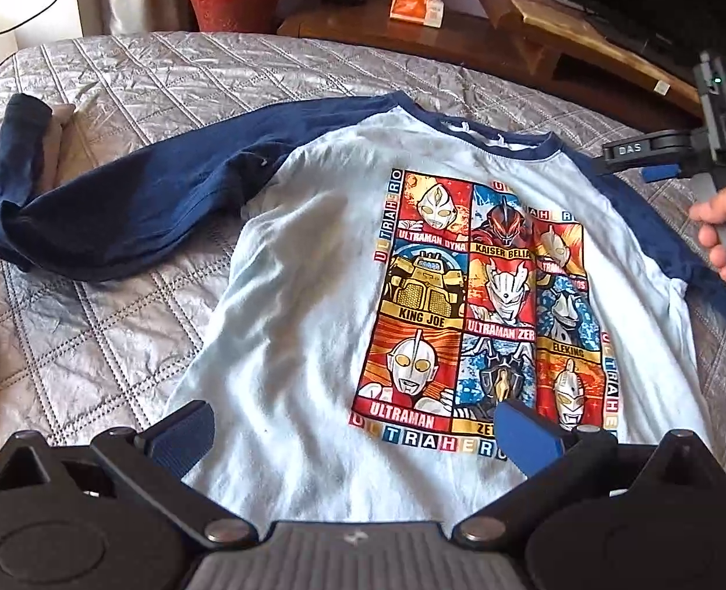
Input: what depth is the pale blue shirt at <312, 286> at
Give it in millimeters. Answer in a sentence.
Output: From the viewpoint of this photo, the pale blue shirt at <312, 286> is 239 millimeters away.
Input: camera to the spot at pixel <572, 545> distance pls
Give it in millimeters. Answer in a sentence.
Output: Along the camera's viewing axis, the spot at pixel <572, 545> is 50 millimeters out.
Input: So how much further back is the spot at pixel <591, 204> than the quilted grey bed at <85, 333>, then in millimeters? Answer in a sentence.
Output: Taking the quilted grey bed at <85, 333> as the reference, the spot at pixel <591, 204> is farther away by 128 millimeters.
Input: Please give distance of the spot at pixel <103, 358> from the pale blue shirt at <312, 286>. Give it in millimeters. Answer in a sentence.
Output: Measured in 3D, the distance from the spot at pixel <103, 358> to the pale blue shirt at <312, 286> is 125 millimeters.
